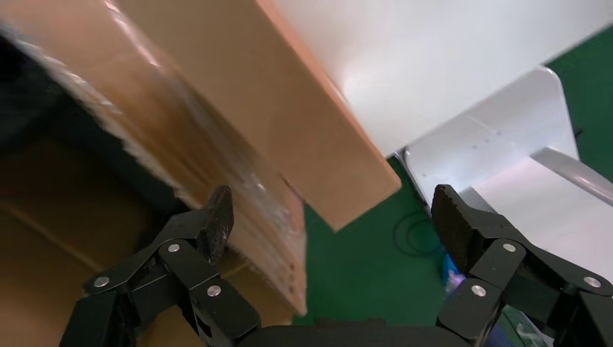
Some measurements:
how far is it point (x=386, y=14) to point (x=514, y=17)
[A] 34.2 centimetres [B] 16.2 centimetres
[B]
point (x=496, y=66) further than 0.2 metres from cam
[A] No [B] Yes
[B]
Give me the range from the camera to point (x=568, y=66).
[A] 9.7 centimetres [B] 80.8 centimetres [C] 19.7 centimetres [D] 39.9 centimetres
[B]
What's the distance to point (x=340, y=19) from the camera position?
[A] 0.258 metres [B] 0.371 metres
[B]
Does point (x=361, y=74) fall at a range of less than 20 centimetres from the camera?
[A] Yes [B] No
[B]
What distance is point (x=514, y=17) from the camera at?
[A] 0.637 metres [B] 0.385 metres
[B]
